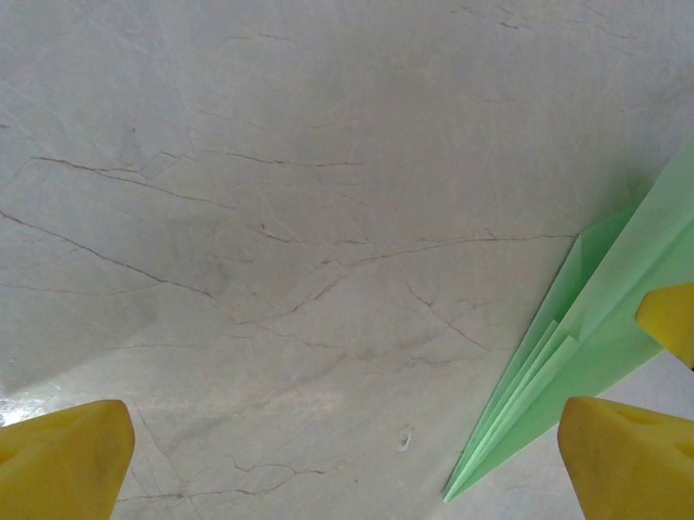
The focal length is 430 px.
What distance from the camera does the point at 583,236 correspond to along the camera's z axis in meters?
0.20

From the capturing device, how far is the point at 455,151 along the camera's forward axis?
0.16 m

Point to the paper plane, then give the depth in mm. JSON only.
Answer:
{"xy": [607, 325], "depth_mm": 197}

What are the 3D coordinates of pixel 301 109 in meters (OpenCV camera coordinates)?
(-0.012, -0.046, 0.128)

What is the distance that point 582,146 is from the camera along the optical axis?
18.8 cm

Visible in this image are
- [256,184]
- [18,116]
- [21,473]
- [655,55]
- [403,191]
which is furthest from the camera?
[655,55]

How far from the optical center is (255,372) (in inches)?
5.49

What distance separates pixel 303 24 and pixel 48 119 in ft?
0.24

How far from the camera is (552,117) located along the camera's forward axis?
17.6 centimetres

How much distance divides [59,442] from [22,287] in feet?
0.17

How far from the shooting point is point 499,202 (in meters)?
0.17

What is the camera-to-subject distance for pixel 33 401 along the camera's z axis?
11.2 cm

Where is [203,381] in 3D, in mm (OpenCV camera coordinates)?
(-43, 38, 132)

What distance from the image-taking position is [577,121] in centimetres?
18.3

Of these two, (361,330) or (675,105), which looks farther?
(675,105)

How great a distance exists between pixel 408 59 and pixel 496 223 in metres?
0.07

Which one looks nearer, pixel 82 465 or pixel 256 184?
pixel 82 465

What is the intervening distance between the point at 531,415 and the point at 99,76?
21.9 centimetres
